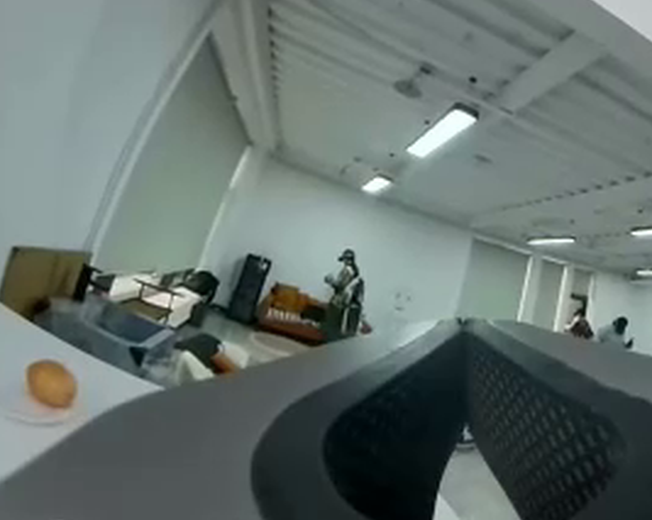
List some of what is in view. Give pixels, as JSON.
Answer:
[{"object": "orange", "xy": [50, 386]}]

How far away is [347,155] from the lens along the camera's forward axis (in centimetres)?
532.2

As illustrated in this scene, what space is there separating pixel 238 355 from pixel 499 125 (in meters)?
3.004

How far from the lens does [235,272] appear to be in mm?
6365

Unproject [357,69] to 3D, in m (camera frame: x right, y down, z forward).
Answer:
(0.181, -1.521, 2.771)

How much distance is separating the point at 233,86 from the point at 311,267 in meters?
3.458

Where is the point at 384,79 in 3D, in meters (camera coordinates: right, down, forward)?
(0.409, -1.449, 2.761)

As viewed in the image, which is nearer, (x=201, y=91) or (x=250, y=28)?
(x=250, y=28)

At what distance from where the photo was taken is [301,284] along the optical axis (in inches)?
252.76

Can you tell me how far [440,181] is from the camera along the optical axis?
5.003 meters

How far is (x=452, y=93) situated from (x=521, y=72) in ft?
2.281

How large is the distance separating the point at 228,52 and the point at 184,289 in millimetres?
2998

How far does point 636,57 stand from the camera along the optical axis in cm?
107.1

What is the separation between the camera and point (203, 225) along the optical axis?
16.735 feet

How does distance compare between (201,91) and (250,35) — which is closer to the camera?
(250,35)

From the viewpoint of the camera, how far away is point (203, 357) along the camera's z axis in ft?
10.328

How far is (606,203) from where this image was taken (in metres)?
3.503

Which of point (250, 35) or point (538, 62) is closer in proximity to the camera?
point (538, 62)
